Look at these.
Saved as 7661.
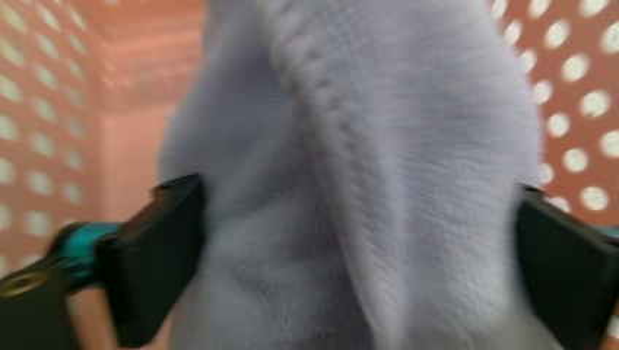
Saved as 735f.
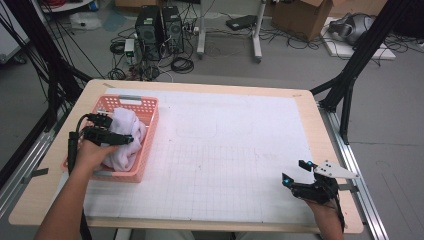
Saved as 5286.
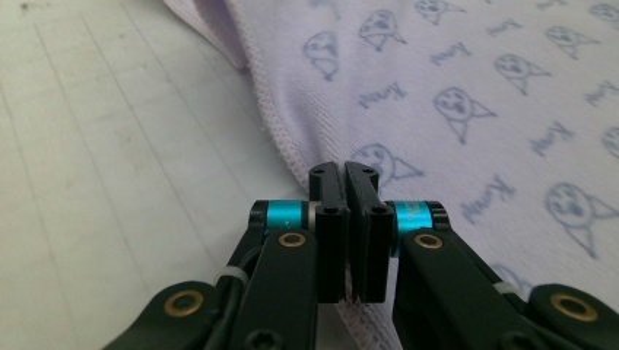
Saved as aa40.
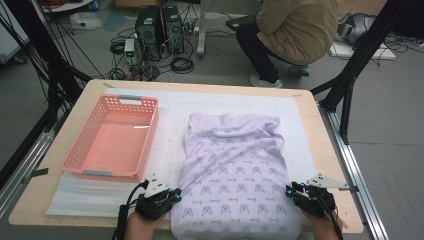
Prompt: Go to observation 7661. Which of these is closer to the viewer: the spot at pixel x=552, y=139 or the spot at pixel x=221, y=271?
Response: the spot at pixel x=221, y=271

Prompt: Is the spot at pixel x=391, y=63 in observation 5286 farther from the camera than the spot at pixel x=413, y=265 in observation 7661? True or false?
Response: true

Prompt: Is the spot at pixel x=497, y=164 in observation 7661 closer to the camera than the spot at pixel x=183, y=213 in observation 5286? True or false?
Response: true

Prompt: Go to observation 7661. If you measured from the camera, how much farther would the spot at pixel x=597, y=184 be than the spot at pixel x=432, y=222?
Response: approximately 7.9 cm

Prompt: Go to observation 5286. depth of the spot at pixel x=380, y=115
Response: approximately 12.9 cm

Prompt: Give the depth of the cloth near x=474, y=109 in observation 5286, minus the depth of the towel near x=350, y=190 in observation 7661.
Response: 7.2 cm

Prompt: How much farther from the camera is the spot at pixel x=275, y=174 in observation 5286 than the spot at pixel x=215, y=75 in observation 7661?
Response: 2.4 cm

